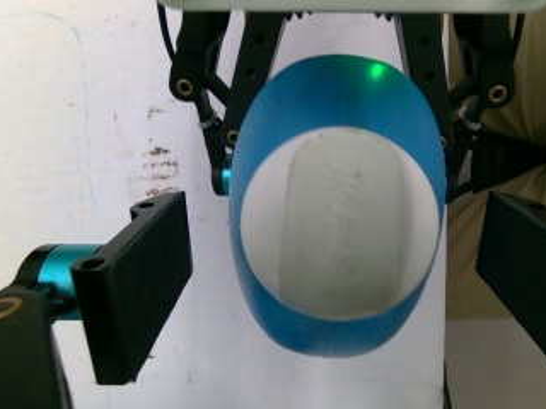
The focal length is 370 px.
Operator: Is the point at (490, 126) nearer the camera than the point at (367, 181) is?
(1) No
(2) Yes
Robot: 1
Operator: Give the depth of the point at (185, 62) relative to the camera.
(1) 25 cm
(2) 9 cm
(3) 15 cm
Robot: 3
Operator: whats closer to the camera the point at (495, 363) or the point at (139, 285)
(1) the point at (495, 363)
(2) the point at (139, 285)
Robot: 2
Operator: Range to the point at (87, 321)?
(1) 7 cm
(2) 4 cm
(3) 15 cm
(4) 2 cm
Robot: 1
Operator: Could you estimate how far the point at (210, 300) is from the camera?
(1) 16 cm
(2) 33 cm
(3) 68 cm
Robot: 2
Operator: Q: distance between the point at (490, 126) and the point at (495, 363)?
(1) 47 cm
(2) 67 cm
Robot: 2
